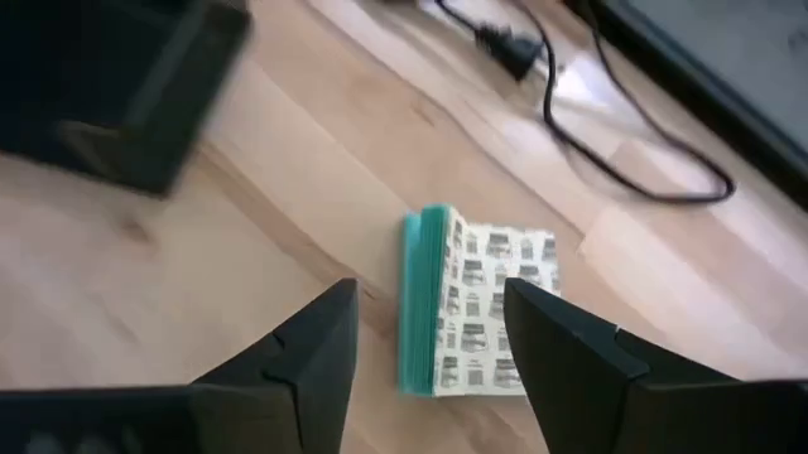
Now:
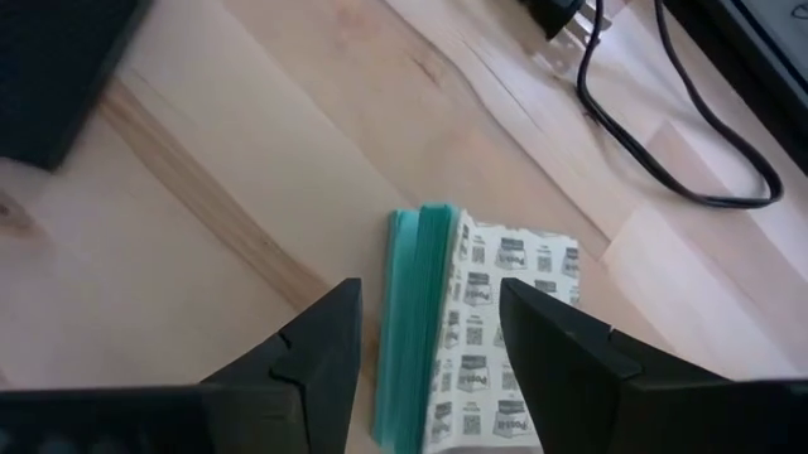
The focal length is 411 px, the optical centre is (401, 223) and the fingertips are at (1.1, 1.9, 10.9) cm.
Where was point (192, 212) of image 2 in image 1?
[257, 225]
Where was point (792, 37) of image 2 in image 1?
[723, 65]
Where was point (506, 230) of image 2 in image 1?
[494, 227]
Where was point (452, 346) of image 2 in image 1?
[454, 314]
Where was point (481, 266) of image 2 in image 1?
[475, 255]
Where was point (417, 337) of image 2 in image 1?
[424, 310]
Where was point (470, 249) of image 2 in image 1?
[464, 241]
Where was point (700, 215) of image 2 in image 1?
[662, 210]
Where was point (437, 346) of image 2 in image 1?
[440, 313]
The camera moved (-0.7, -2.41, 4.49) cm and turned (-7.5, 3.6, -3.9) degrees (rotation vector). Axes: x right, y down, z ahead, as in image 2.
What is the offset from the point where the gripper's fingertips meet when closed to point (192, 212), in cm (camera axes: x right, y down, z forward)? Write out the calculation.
Match in image 1: (257, 225)
Lens distortion: small
Corrected for the turn = (257, 225) rotated by (7.5, -3.6, 3.9) degrees = (228, 159)
Shift in y = 159 − 212 = -53 px
Pixels from centre = 159 − 223 = -64 px
Depth = (focal length × move down − pixels from centre × move ahead) ÷ shift = (411 × (-2.41) − (-64) × 4.49) ÷ (-53) = (-990.51 − (-287.36)) ÷ (-53) = -703.15 ÷ (-53) = 13.3 cm
Right of the camera = (x − centre x) × depth ÷ focal length = (192 − 401) × 13.3 ÷ 411 = -6.8 cm
Down from the camera = (y − centre y) × depth ÷ focal length = (212 − 223) × 13.3 ÷ 411 = -0.4 cm
Offset = (right, down, depth) − fingertips = (-6.8, -0.4, 13.3) − (1.1, 1.9, 10.9) = (-7.9, -2.3, 2.4) cm
Between the fingers? no
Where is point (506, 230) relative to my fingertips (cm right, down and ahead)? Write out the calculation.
Match in image 1: (494, 227)
Lens distortion: small
Corrected for the turn = (494, 227) rotated by (7.5, -3.6, 3.9) degrees = (469, 179)
Shift in y = 179 − 230 = -51 px
Pixels from centre = 179 − 223 = -44 px
Depth = (focal length × move down − pixels from centre × move ahead) ÷ shift = (411 × (-2.41) − (-44) × 4.49) ÷ (-51) = (-990.51 − (-197.56)) ÷ (-51) = -792.95 ÷ (-51) = 15.5 cm
Right of the camera = (x − centre x) × depth ÷ focal length = (506 − 401) × 15.5 ÷ 411 = 4.0 cm
Down from the camera = (y − centre y) × depth ÷ focal length = (230 − 223) × 15.5 ÷ 411 = 0.3 cm
Offset = (right, down, depth) − fingertips = (4.0, 0.3, 15.5) − (1.1, 1.9, 10.9) = (2.9, -1.6, 4.6) cm
Between the fingers? no
